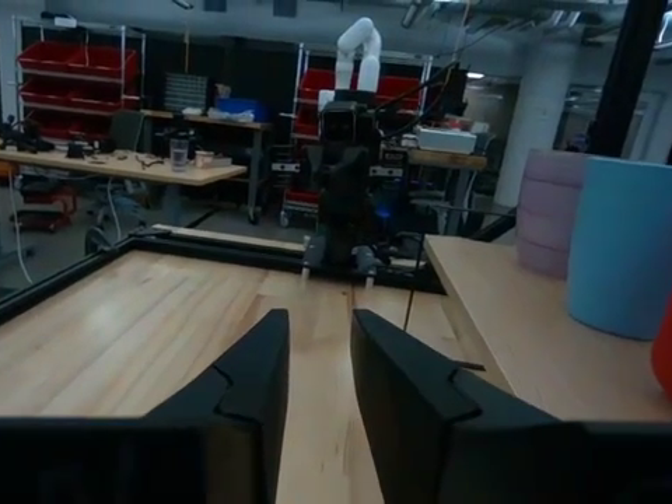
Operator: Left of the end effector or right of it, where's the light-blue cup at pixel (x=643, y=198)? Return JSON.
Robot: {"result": "right"}
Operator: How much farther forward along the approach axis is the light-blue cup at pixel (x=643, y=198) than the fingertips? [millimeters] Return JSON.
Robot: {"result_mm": 147}
